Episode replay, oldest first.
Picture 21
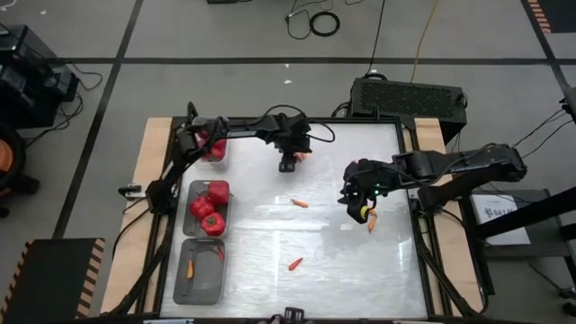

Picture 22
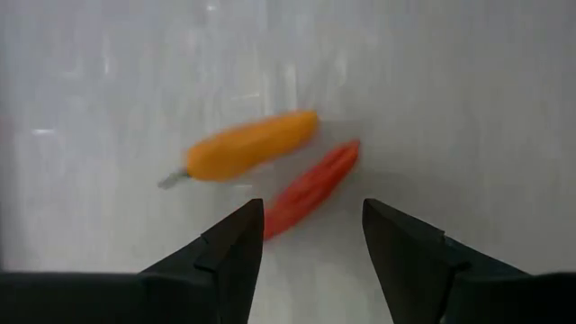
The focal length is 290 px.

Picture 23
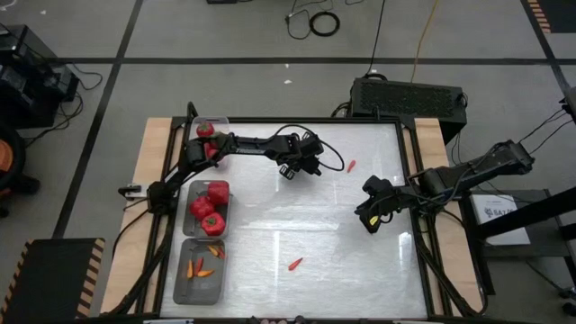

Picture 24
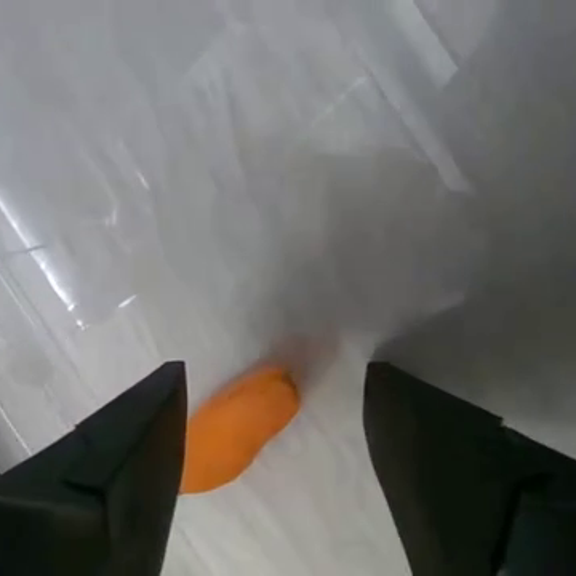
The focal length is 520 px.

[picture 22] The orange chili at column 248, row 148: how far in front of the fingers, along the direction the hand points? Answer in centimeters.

1.4 cm

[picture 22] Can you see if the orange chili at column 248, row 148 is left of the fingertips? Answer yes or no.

yes

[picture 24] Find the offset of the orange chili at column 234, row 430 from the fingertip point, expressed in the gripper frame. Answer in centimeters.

1.1 cm to the left, then 1.2 cm down, then 0.0 cm back

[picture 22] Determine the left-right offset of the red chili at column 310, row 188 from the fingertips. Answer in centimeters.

0.2 cm to the left

